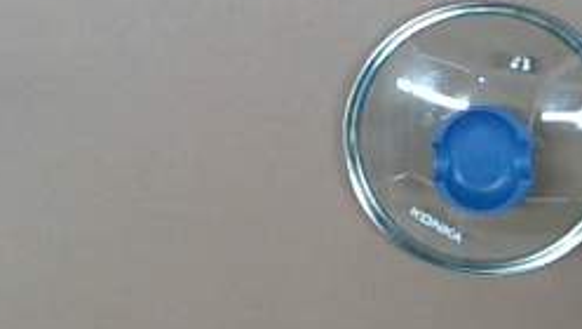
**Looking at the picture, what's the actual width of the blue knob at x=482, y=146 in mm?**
Around 53 millimetres across.

